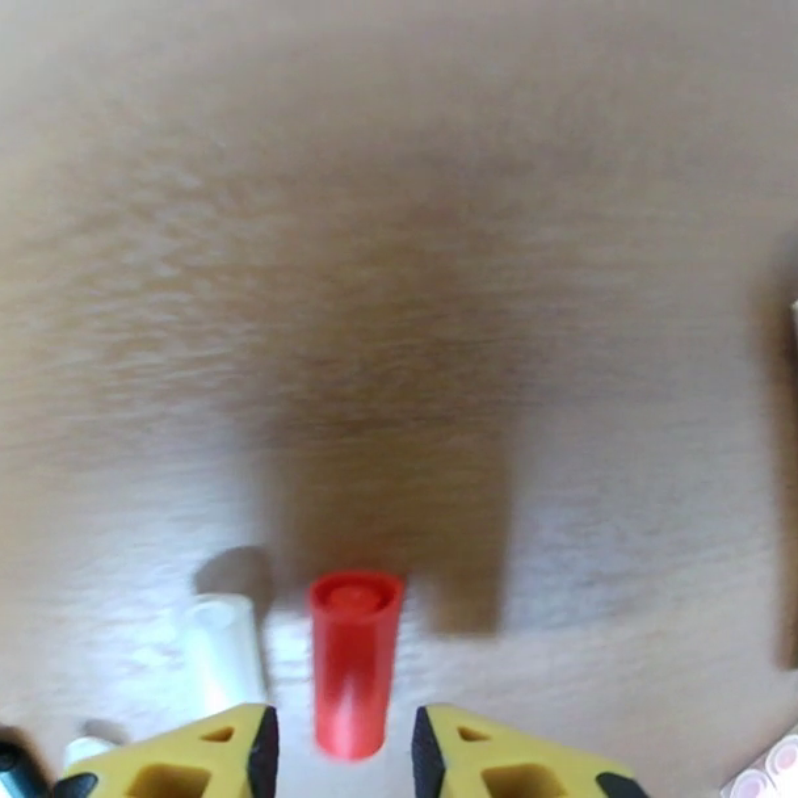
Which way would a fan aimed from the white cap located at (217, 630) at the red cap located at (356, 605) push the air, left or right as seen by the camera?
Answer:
right
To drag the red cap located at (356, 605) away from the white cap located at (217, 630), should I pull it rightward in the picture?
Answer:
yes
